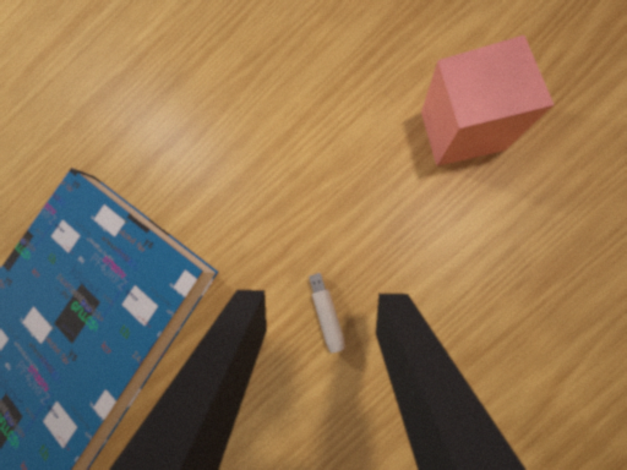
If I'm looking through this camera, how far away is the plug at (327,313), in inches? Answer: 6.2 inches, roughly.
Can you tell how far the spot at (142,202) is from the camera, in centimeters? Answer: 22.1 centimeters, roughly.
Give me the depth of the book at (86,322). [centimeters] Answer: The book at (86,322) sits about 18.5 centimeters away.
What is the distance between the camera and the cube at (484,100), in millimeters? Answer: It's roughly 131 millimeters from the lens.
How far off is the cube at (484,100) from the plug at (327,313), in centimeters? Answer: They're about 14.8 centimeters apart.
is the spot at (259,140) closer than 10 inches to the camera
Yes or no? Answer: yes
